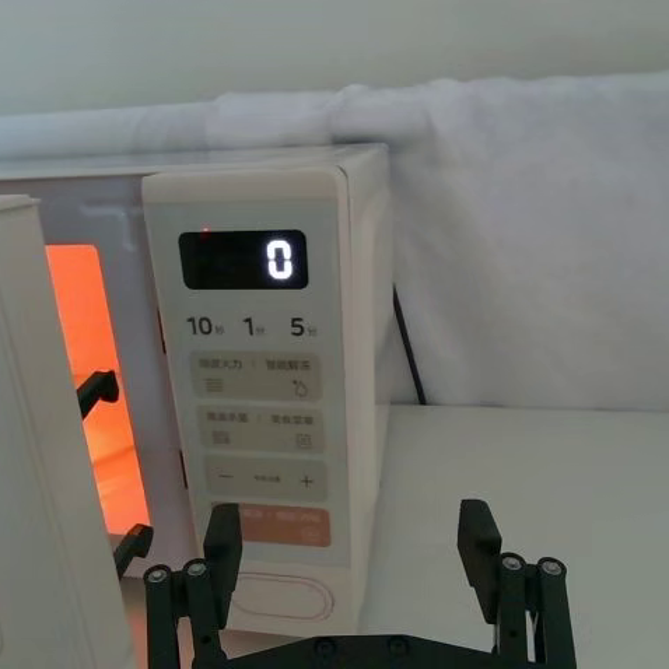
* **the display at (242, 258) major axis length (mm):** 52
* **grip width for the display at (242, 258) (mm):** 23
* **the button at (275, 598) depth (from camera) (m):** 0.281
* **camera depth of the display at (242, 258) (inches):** 8.6
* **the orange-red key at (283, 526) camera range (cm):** 26.4
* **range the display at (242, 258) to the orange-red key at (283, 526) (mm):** 131
